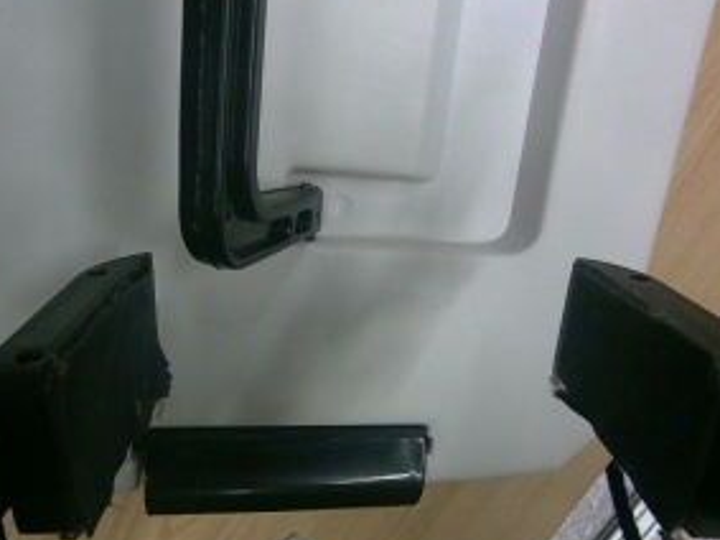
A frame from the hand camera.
proximity winner the black plastic carrying handle at x=222, y=120 vs the black clip at x=283, y=467:
The black plastic carrying handle
Distance (the black plastic carrying handle at x=222, y=120, the black clip at x=283, y=467):
9 centimetres
width of the black clip at x=283, y=467:
2 centimetres
the black clip at x=283, y=467 length estimate:
7 centimetres
